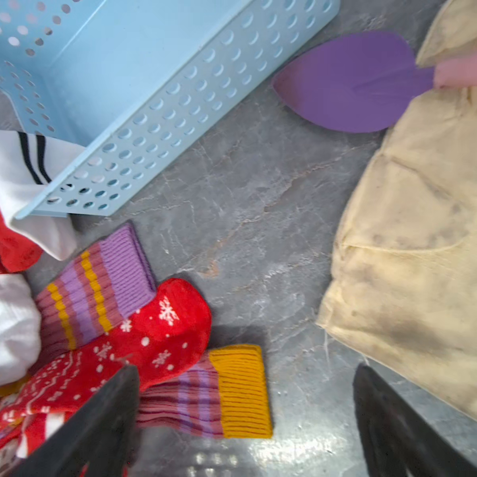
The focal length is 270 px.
(1) Going 35 centimetres along the direction the fingers point: short of the blue basket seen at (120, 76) still? (yes/no)
Solution: no
(2) The blue basket is to the right of the end effector, true? (yes/no)
Solution: no
